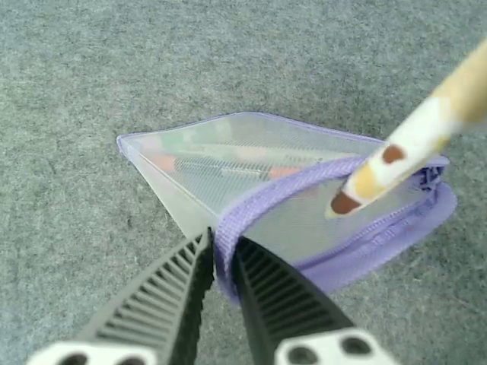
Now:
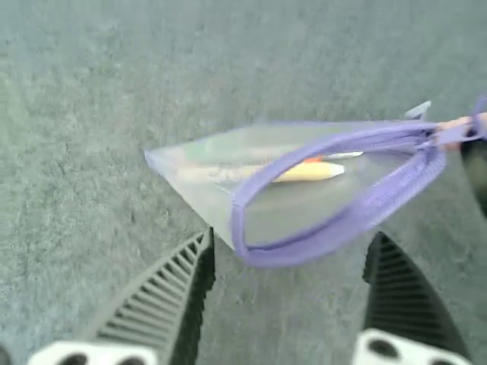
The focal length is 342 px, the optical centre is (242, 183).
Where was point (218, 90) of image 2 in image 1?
[221, 81]
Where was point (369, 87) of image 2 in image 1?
[385, 77]
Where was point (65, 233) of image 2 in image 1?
[57, 237]
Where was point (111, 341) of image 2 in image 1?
on the gripper
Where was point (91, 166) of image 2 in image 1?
[84, 164]
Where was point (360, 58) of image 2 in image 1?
[376, 45]
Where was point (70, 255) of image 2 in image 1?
[63, 260]
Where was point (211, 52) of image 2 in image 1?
[214, 38]
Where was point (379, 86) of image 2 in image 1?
[396, 77]
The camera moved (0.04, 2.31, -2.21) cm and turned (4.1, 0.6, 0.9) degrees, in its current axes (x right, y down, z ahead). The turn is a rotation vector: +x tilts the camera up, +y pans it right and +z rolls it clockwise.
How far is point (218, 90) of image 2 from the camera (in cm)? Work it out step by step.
Match in image 1: (221, 81)
Lens distortion: small
Without the rotation = (221, 81) rotated by (-4.1, -0.6, -0.9) degrees = (216, 107)
Disparity in y = 107 - 90 = 17 px
Pixels from centre = 107 - 183 = -76 px
Depth = (focal length * move down - pixels from centre * move ahead) / disparity = (342 * 2.31 - (-76) * (-2.21)) / 17 = (790.02 - 167.96) / 17 = 622.06 / 17 = 36.6 cm
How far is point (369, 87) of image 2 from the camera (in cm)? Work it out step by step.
Match in image 1: (385, 77)
Lens distortion: small
Without the rotation = (385, 77) rotated by (-4.1, -0.6, -0.9) degrees = (377, 102)
Disparity in y = 102 - 87 = 15 px
Pixels from centre = 102 - 183 = -81 px
Depth = (focal length * move down - pixels from centre * move ahead) / disparity = (342 * 2.31 - (-81) * (-2.21)) / 15 = (790.02 - 179.01) / 15 = 611.01 / 15 = 40.7 cm
